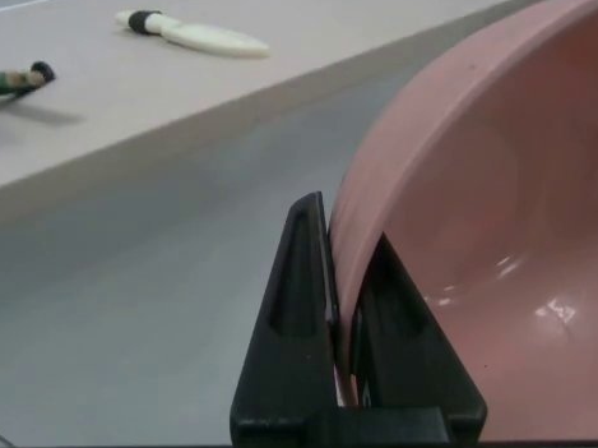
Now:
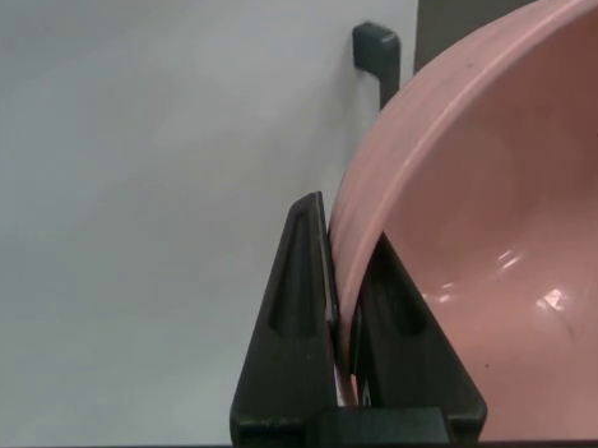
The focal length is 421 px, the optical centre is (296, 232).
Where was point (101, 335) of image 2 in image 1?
[248, 332]
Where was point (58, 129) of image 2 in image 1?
[262, 225]
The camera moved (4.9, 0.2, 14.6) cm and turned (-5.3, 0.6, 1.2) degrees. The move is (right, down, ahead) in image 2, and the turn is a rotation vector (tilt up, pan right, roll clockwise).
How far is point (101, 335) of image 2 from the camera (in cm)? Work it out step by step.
Same point in image 1: (248, 332)
Lens distortion: small
With the camera's turn undone = (248, 332) rotated by (5.3, -0.6, -1.2) degrees = (246, 293)
Shift in x = 246 - 101 = 145 px
Pixels from centre = 246 - 296 = -50 px
Depth = (focal length * move right - pixels from centre * move ahead) / shift = (421 * 4.9 - (-50) * 14.6) / 145 = (2062.9 - (-730)) / 145 = 2792.9 / 145 = 19.3 cm
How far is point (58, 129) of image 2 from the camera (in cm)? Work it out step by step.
Same point in image 1: (262, 225)
Lens distortion: small
With the camera's turn undone = (262, 225) rotated by (5.3, -0.6, -1.2) degrees = (257, 187)
Shift in x = 257 - 58 = 199 px
Pixels from centre = 257 - 296 = -39 px
Depth = (focal length * move right - pixels from centre * move ahead) / shift = (421 * 4.9 - (-39) * 14.6) / 199 = (2062.9 - (-569.4)) / 199 = 2632.3 / 199 = 13.2 cm
